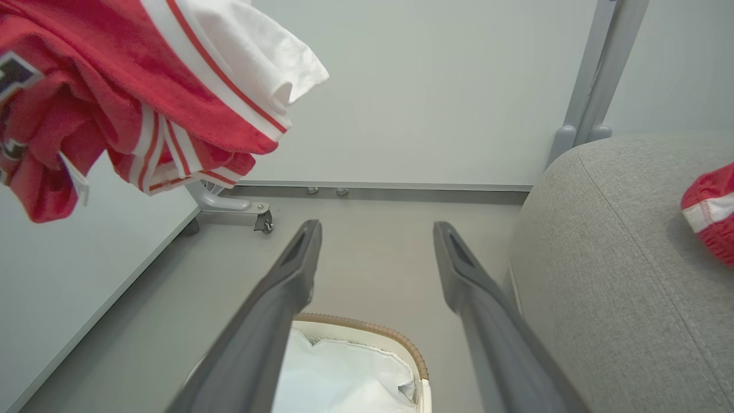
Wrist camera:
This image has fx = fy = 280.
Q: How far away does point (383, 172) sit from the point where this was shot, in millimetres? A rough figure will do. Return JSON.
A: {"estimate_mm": 734}
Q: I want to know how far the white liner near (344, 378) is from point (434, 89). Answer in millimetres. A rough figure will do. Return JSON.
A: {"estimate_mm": 552}
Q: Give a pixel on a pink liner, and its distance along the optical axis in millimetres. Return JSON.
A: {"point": null, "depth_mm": null}
